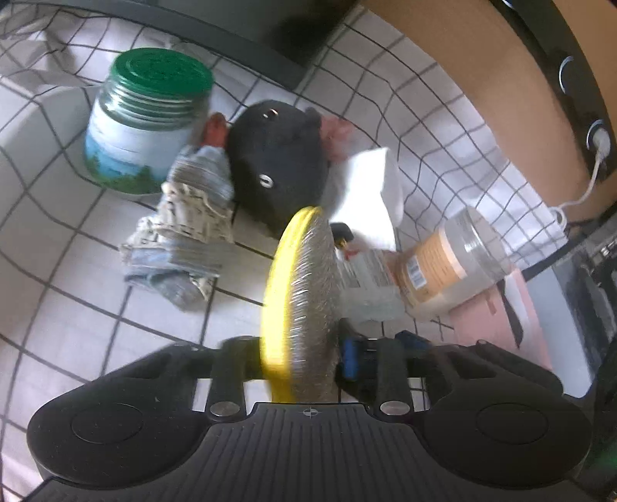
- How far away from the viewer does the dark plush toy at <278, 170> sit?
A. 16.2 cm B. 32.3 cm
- A
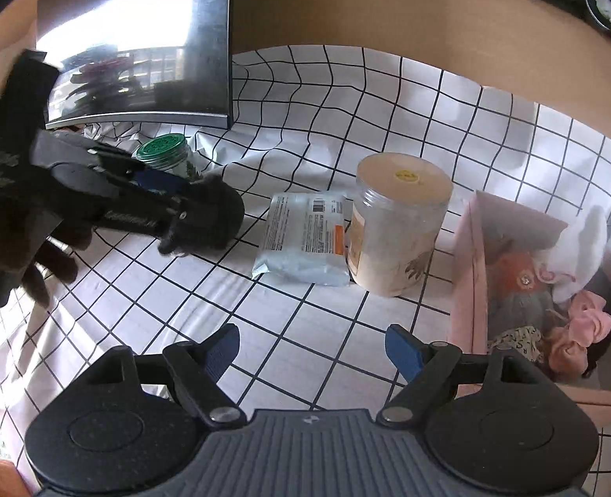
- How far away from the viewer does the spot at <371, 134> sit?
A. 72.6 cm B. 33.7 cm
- B
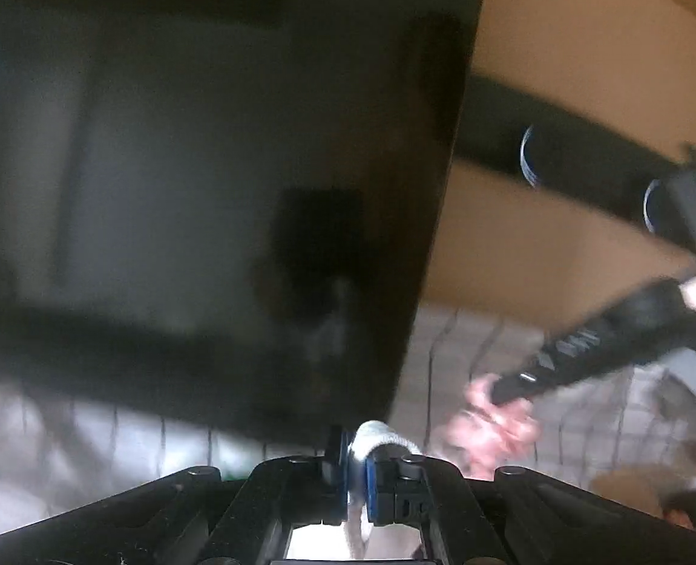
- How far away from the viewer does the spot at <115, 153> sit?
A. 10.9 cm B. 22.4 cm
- B
